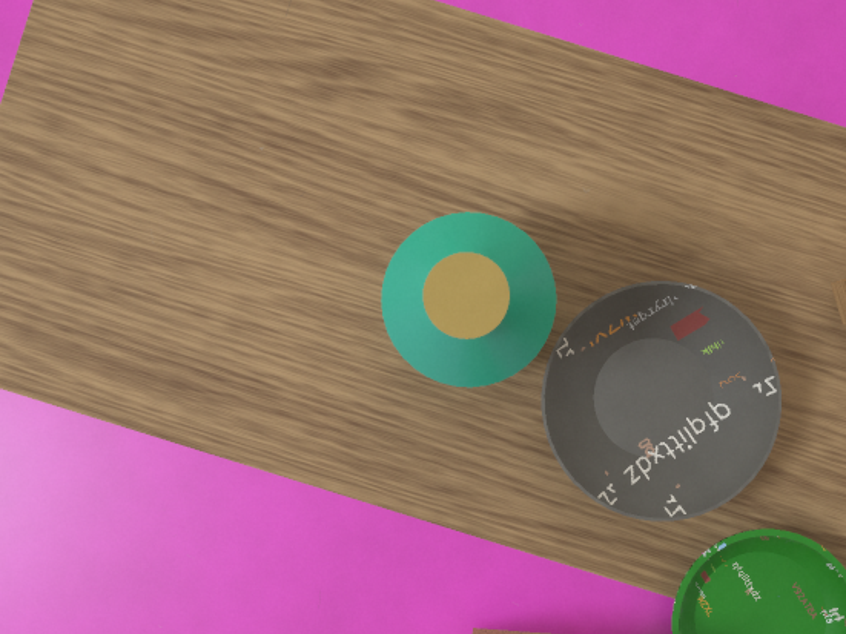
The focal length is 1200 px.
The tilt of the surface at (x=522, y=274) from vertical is 35 degrees.
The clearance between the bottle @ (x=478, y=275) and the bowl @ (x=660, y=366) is 7 millimetres.
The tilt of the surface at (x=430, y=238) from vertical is 35 degrees.
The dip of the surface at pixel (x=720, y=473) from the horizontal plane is 48 degrees.
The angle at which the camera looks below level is 87 degrees.
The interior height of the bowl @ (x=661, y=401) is 27 millimetres.
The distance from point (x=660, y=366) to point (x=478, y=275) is 167 millimetres.
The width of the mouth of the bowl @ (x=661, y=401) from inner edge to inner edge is 103 millimetres.
